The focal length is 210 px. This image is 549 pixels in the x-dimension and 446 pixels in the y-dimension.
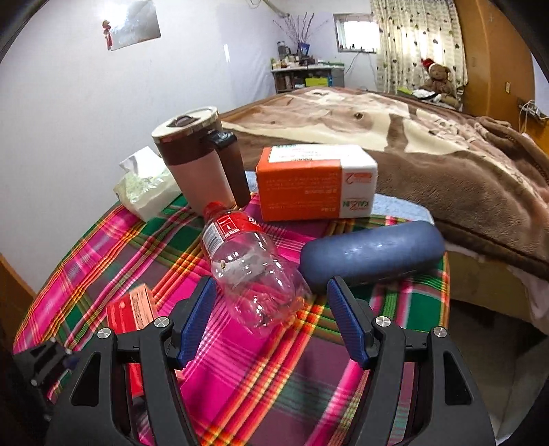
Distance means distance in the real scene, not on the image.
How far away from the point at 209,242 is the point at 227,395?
0.13m

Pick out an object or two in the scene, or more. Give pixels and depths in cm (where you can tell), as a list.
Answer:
- brown lidded mug (202, 165): 22.5 cm
- blue case (371, 253): 16.8 cm
- brown blanket (429, 143): 46.2 cm
- empty clear plastic bottle (250, 270)
- tissue pack (143, 189): 28.3 cm
- orange-and-white box (312, 182): 20.7 cm

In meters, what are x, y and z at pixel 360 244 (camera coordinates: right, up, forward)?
(0.081, -0.015, 0.177)

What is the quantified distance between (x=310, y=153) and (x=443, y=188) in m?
0.31

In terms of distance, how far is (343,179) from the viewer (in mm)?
201

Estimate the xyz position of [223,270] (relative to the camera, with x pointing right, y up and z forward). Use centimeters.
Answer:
(-3.3, -3.1, 14.6)

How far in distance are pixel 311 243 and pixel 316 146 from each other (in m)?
0.12

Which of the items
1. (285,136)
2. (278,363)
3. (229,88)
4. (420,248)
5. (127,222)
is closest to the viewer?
(278,363)

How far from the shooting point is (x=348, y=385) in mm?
112

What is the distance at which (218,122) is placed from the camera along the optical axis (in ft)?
0.71

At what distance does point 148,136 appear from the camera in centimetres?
114.6

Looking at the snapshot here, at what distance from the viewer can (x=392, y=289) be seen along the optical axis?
162 mm

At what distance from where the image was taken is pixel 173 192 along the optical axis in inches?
12.77

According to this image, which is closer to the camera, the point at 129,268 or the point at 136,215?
the point at 129,268

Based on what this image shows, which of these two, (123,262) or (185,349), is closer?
(185,349)

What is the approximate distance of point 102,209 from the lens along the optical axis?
1.02 m

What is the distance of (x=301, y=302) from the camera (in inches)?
5.59

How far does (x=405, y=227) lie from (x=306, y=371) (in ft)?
0.51
